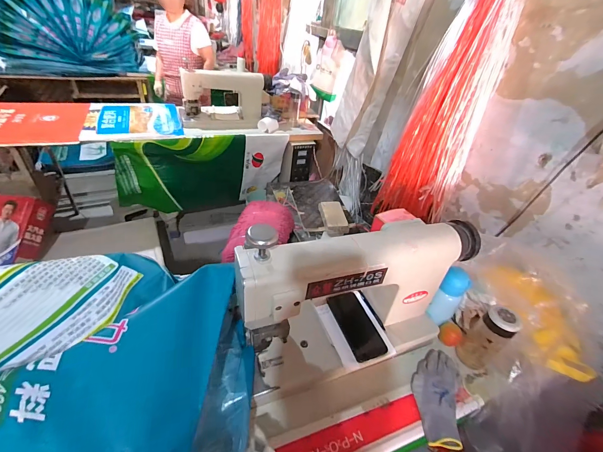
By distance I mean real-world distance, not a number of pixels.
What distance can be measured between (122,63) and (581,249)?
2881 millimetres

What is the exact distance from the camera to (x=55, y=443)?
337mm

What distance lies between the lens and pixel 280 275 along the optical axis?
1.533 ft

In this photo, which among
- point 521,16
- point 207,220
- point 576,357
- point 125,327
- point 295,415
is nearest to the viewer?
point 125,327

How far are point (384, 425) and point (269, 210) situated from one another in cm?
94.3

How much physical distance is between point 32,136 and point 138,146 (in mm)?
396

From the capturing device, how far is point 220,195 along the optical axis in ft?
6.171

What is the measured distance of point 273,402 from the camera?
1.848ft

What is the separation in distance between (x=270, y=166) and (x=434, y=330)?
1.379m

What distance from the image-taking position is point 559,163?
31.37 inches

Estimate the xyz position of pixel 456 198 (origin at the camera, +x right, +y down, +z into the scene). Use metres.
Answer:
(0.592, -0.106, 1.103)

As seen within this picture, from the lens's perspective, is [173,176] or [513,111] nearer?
[513,111]

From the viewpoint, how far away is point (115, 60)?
2179 mm

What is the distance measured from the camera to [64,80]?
2.129 metres

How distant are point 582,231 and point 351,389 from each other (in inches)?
29.52

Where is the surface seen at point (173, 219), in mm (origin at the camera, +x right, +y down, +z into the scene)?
(-834, -43, 1881)

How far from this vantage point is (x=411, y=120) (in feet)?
3.378

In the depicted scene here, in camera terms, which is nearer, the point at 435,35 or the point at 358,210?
the point at 435,35

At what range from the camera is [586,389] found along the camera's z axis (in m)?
0.777

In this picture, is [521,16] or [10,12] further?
[10,12]

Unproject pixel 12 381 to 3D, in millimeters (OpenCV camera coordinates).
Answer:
(-370, 200, 369)

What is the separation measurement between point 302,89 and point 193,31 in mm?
817

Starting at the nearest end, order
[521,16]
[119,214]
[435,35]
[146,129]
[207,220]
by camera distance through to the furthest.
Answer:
[521,16], [435,35], [146,129], [119,214], [207,220]
